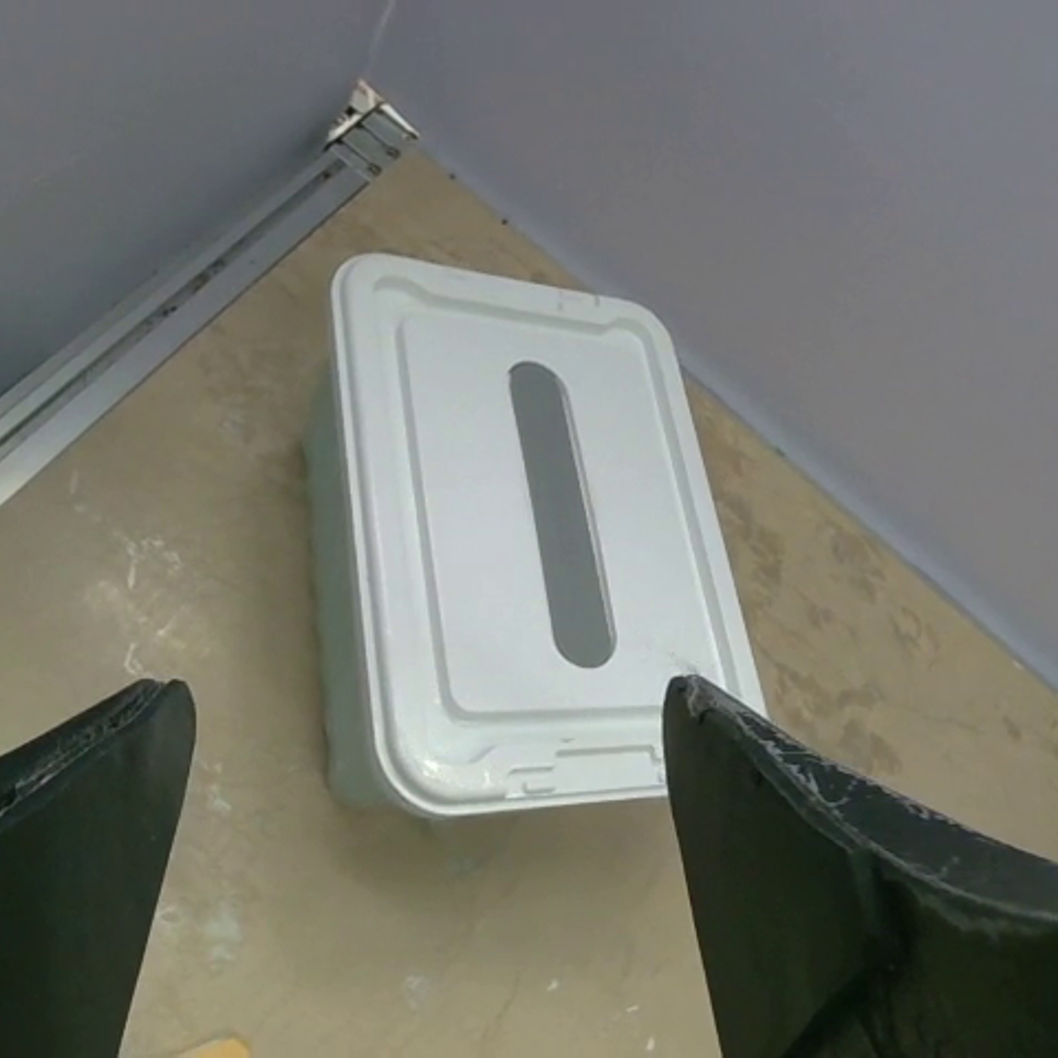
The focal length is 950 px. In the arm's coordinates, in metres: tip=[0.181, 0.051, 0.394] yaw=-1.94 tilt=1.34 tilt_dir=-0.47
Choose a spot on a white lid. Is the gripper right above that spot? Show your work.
White lid: at (503, 721)
Spot straight below the gripper: (123, 922)
Error right in the image ≈ 0.130 m
Error up in the image ≈ 0.076 m
Image right, in the arm's axes = (cos(yaw), sin(yaw)) = (cos(-1.94), sin(-1.94)) = (-0.361, -0.933)
Image up, in the arm's axes = (-sin(yaw), cos(yaw)) = (0.933, -0.361)
Move = error right * image right + error up * image up = 0.130 * (-0.361, -0.933) + 0.076 * (0.933, -0.361) = (0.024, -0.149) m
Goal = tip + move = (0.181, 0.051) + (0.024, -0.149) = (0.205, -0.098) m
Length of the move = sqrt(0.024^2 + (-0.149)^2) = 0.151 m
Lined up (within 0.02 m)? 0.151 >= 0.02, so no
